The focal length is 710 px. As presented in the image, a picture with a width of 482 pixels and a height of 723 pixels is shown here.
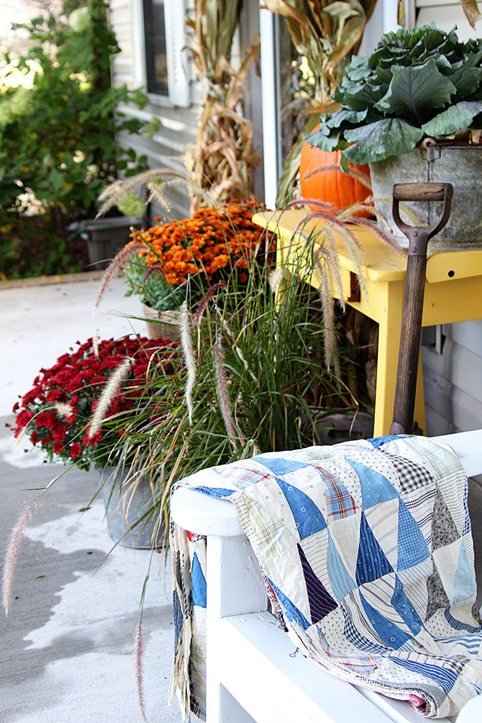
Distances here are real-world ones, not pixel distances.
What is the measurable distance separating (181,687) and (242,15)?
364 centimetres

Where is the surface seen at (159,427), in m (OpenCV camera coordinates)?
(-0.18, 0.15, 1.58)

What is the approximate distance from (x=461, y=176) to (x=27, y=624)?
146cm

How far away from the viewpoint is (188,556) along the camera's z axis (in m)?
1.04

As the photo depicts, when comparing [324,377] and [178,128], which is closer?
[324,377]

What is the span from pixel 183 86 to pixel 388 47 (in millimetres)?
3566

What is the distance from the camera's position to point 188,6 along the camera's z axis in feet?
15.2

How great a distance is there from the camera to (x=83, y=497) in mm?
2354

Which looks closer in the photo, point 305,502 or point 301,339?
point 305,502

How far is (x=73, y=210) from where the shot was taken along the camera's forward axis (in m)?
5.82

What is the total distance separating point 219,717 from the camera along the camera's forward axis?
3.46ft

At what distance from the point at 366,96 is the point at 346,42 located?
905mm

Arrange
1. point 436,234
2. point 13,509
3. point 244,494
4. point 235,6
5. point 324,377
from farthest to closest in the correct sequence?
point 235,6 → point 13,509 → point 324,377 → point 436,234 → point 244,494

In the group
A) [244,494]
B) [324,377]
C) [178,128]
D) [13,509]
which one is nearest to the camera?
[244,494]

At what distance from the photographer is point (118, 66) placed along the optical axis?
24.5ft

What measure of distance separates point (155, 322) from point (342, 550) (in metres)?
0.76

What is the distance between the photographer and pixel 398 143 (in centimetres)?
142

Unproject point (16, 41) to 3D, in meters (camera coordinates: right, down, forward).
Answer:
(-3.82, -5.44, 12.07)

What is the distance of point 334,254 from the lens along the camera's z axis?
1467mm

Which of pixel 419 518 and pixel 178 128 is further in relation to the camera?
pixel 178 128

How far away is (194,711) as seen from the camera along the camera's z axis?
115 cm

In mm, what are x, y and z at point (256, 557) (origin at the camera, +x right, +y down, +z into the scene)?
(21, 266, 963)

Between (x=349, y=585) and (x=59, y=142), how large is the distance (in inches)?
216
